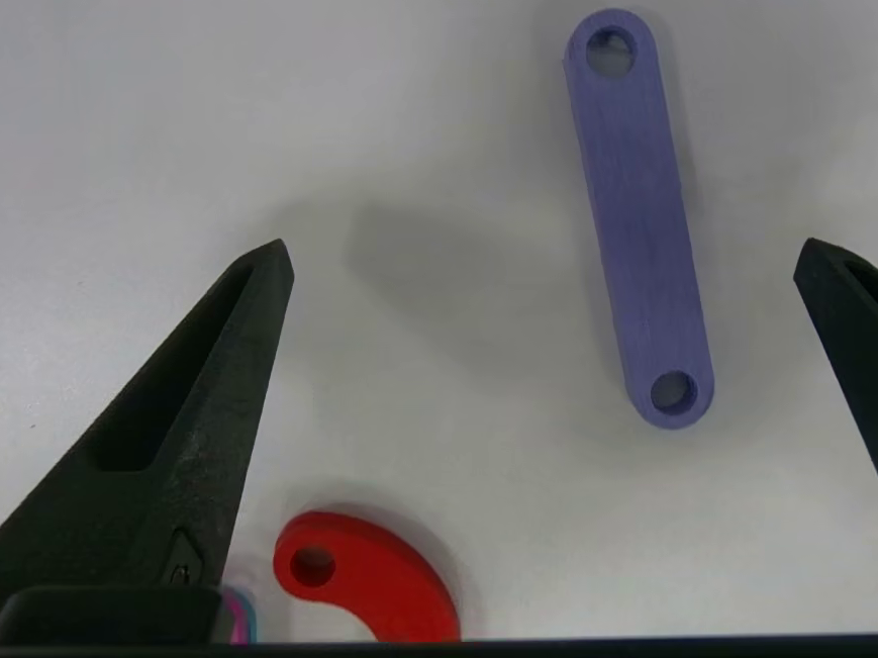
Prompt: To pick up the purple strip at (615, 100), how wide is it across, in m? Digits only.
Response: 0.018

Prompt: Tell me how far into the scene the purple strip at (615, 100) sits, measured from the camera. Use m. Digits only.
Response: 0.129

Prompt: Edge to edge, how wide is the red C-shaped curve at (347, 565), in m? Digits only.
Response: 0.020

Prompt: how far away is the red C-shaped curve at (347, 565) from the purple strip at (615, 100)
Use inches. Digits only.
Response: 4.6

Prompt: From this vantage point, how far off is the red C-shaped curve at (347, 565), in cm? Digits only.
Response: 14.6

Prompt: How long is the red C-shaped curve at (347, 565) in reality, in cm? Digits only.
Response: 4.5

